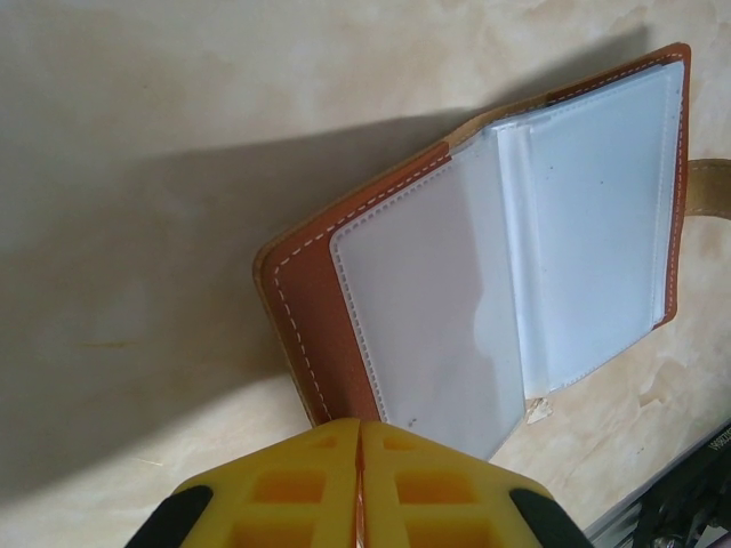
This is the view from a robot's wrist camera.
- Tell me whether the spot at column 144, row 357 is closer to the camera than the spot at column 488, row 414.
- yep
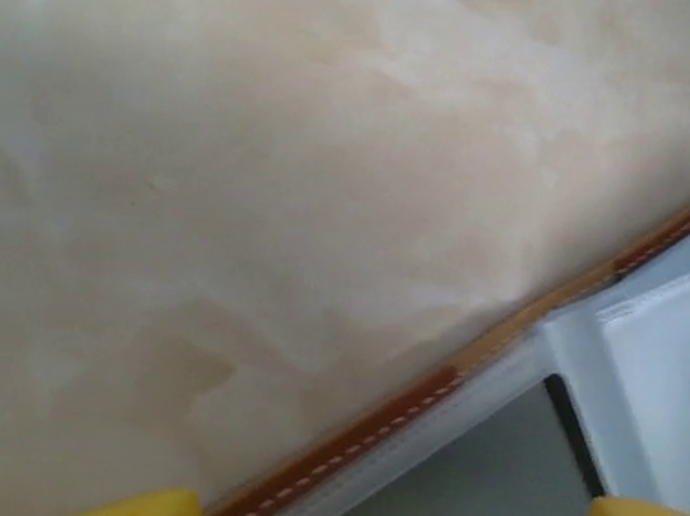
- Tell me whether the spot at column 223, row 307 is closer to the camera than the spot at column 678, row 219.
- yep
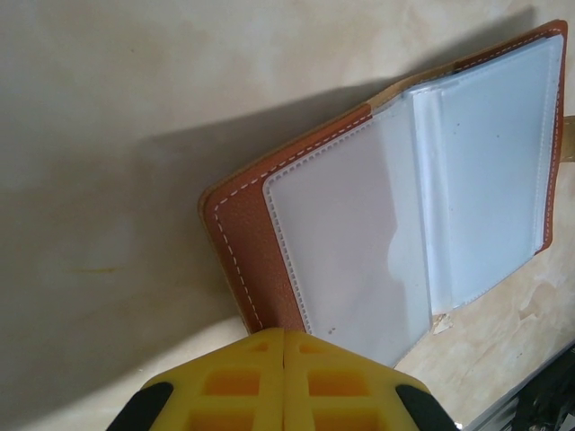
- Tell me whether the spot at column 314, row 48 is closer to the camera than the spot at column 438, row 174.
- yep
